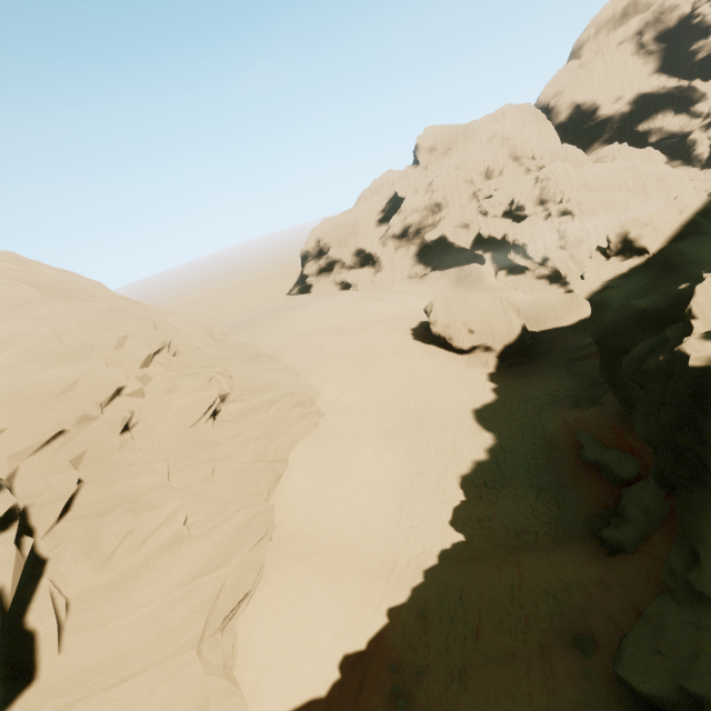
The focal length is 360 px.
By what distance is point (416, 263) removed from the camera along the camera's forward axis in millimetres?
69125

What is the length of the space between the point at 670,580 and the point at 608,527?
5361 millimetres

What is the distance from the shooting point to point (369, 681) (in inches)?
449

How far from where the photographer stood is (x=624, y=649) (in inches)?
357

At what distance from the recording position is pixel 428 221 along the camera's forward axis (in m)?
68.5

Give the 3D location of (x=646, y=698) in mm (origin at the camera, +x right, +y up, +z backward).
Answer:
(6818, -8044, -8344)

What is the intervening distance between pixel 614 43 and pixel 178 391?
353 feet

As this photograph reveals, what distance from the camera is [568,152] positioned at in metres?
65.0

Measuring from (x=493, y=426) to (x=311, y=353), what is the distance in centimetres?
1856

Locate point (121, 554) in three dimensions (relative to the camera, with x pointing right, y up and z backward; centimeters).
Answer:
(-677, -578, -1030)

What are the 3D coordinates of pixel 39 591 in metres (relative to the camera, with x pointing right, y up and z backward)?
(-7.25, -5.42, -8.16)

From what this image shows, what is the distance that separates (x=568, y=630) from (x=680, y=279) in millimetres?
17661

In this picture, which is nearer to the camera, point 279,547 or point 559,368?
point 279,547

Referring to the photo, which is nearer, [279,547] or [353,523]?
[279,547]

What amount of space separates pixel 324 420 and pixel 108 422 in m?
13.9

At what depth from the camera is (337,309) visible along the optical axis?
5012cm

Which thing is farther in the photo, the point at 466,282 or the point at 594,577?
the point at 466,282

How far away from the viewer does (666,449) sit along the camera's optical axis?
12.1 meters

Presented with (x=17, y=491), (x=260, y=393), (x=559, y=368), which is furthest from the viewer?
(x=559, y=368)

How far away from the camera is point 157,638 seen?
8625mm

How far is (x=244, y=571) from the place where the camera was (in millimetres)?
11562

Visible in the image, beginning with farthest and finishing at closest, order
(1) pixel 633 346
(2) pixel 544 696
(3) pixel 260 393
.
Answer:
(3) pixel 260 393
(1) pixel 633 346
(2) pixel 544 696

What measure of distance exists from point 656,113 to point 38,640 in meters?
106
